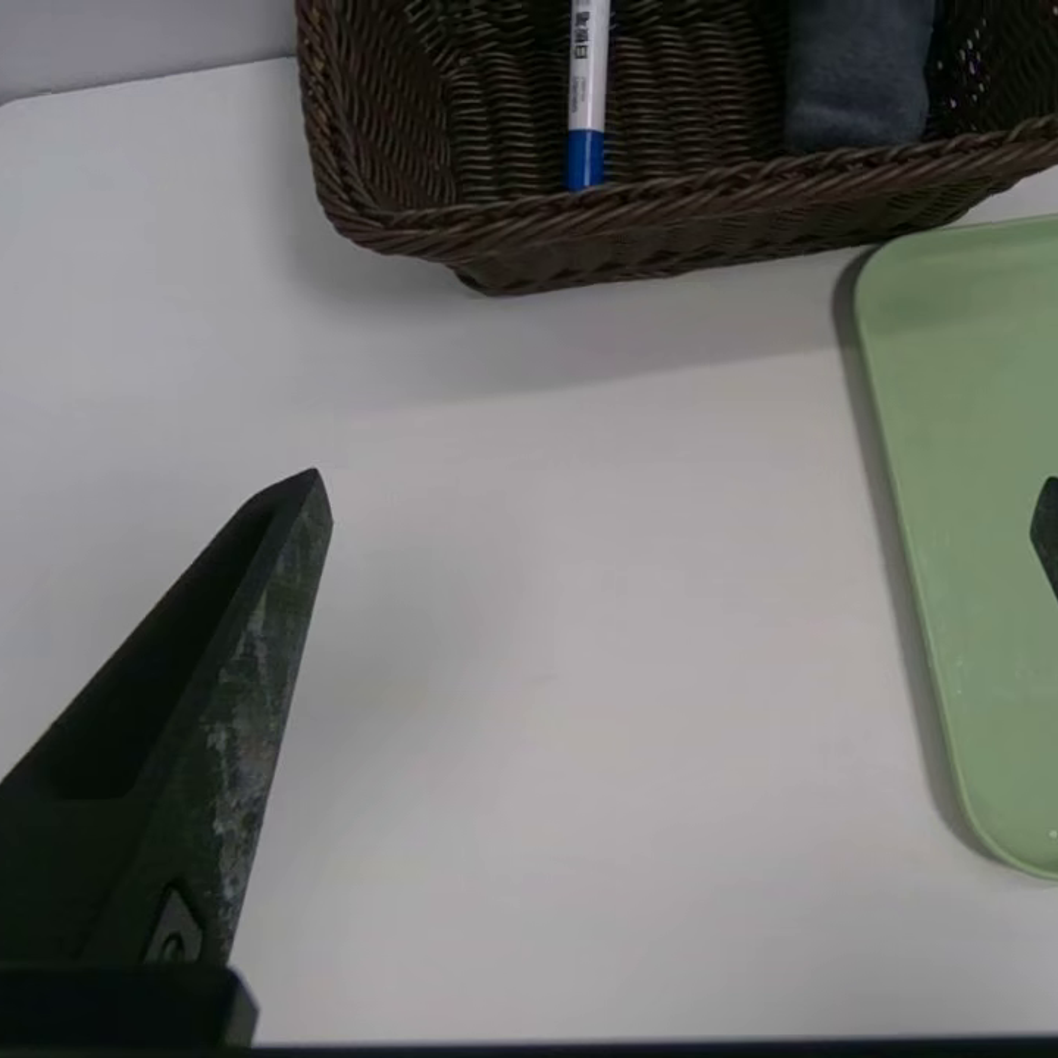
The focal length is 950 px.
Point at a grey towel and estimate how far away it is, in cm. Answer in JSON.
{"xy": [854, 108], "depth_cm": 38.5}
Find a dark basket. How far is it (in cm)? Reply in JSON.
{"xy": [435, 75], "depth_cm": 45.4}
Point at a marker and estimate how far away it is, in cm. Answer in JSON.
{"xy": [592, 63], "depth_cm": 39.8}
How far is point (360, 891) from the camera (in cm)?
35.8
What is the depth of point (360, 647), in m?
0.39
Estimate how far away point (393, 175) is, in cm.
38.1
